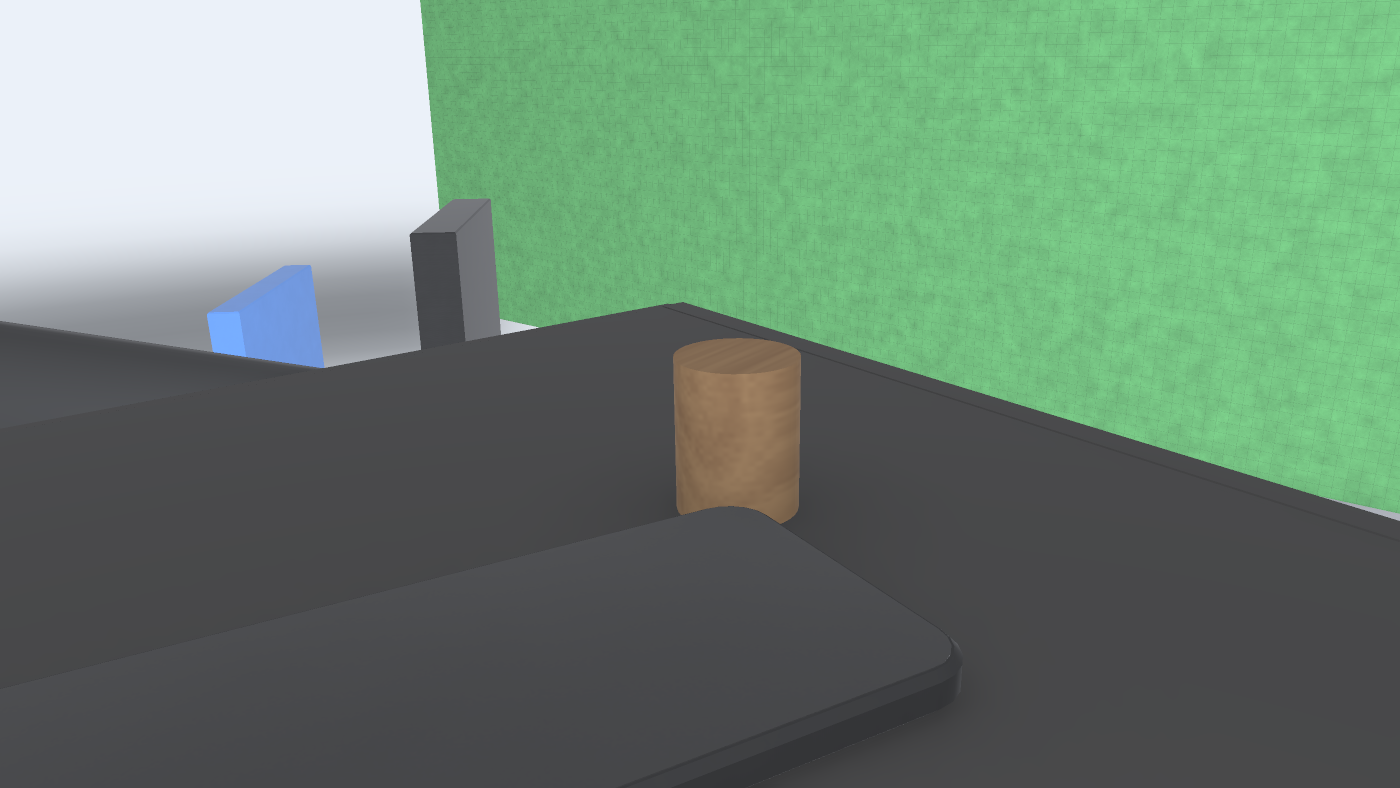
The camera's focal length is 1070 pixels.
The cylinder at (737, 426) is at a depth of 23.3 cm.
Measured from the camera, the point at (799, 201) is 450.8 cm away.
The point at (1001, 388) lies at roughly 414.6 cm from the camera.
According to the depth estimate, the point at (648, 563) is 20.9 cm from the camera.
